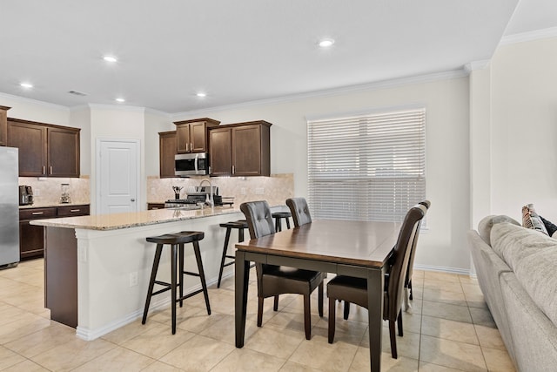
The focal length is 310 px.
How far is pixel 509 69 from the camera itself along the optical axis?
3746 mm

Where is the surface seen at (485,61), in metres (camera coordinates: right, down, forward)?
(2.43, -1.47, 3.70)

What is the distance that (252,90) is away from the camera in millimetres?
4867

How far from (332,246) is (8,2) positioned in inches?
124

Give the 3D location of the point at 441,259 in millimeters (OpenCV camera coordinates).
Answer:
(2201, 986, 4234)

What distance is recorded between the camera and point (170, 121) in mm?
6574

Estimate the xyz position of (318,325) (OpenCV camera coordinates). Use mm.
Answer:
(334, 1175, 2650)

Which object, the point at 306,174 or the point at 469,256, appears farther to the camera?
the point at 306,174

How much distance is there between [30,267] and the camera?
4535 mm

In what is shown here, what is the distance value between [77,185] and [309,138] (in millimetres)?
4423

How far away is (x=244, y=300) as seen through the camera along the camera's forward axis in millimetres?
2230

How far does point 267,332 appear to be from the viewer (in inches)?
99.6

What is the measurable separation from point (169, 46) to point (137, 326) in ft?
9.03

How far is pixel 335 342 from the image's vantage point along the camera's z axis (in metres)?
2.35

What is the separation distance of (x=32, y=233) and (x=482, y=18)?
6.40 m

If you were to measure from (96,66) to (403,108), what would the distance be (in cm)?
406

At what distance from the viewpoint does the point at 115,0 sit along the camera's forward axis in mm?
2498

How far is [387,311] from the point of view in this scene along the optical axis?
2.06 meters

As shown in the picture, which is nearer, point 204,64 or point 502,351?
point 502,351

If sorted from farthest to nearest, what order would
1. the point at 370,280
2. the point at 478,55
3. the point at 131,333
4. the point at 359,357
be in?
the point at 478,55
the point at 131,333
the point at 359,357
the point at 370,280

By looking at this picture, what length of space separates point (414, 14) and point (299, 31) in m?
1.02

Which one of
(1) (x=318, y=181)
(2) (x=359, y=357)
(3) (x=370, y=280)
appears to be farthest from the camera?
(1) (x=318, y=181)
